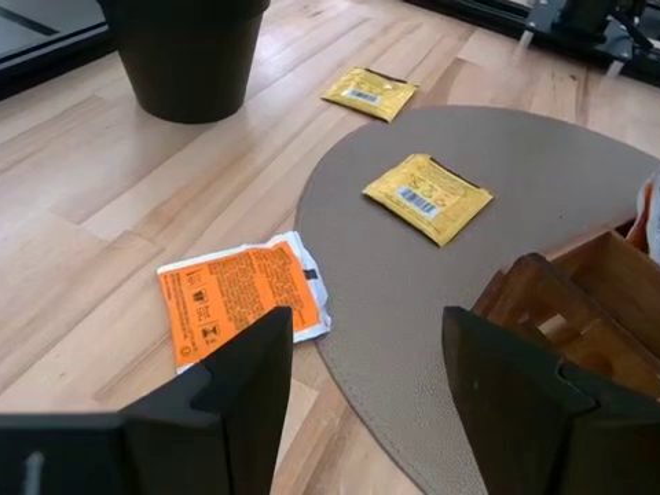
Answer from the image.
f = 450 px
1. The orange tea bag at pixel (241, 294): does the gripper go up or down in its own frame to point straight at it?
down
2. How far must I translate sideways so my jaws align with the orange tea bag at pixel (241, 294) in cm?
left by 5.4 cm
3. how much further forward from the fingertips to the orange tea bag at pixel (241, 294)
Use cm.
10.3 cm
